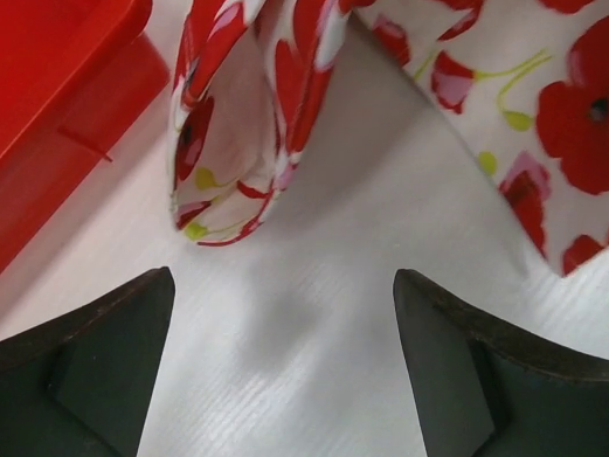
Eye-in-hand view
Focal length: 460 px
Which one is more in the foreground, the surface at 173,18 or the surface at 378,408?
surface at 378,408

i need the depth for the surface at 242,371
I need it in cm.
22.3

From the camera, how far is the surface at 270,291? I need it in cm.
22.6

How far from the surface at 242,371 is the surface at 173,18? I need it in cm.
19.5

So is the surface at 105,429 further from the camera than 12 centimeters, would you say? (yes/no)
no

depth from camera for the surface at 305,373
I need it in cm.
21.9

